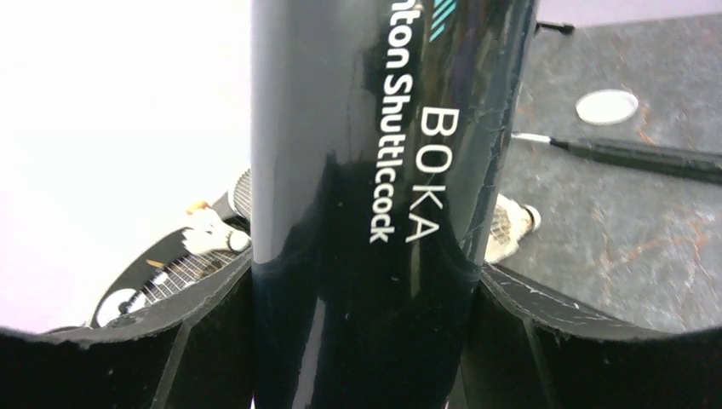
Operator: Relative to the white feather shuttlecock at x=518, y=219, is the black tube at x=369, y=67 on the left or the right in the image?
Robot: Left
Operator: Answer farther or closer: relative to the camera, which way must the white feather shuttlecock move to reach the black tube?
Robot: Closer
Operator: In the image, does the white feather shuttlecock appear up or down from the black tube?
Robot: Down
